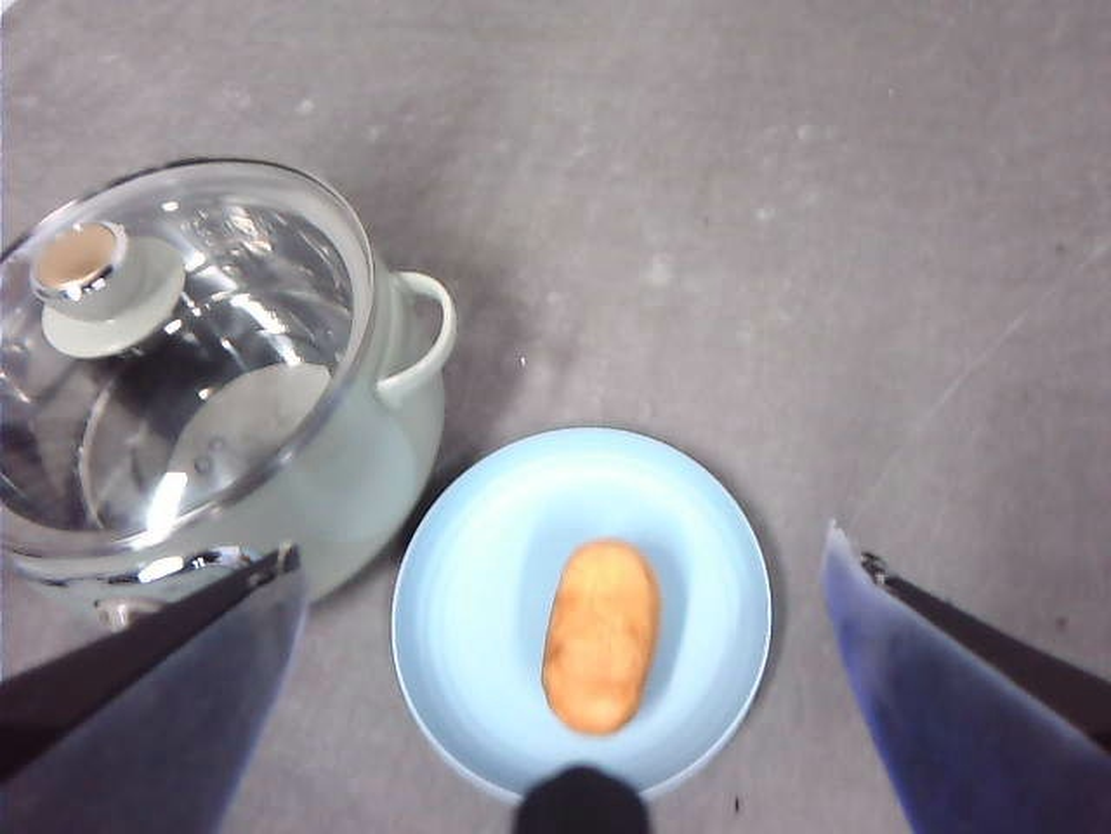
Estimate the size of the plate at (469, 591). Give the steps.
Actual size ≈ 20.1 cm
Edges: (390, 618), (772, 609)
Size in pixels = sqrt((772 - 390)^2 + (618 - 609)^2) = 382 px
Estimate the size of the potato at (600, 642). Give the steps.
Actual size ≈ 9.1 cm
Edges: (585, 734), (618, 541)
Size in pixels = sqrt((618 - 585)^2 + (734 - 541)^2) = 196 px
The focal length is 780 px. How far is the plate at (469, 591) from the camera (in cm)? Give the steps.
Distance = focal length * actual size / size in pixels = 780 * 20.1 / 382 = 41.0 cm
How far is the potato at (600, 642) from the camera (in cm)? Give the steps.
Distance = focal length * actual size / size in pixels = 780 * 9.1 / 196 = 36.2 cm
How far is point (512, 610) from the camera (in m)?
0.434
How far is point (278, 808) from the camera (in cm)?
40.4
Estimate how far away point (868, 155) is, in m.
0.567
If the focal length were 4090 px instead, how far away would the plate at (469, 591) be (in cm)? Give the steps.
Distance = focal length * actual size / size in pixels = 4090 * 20.1 / 382 = 215.2 cm
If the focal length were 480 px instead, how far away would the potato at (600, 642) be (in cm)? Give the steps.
Distance = focal length * actual size / size in pixels = 480 * 9.1 / 196 = 22.3 cm
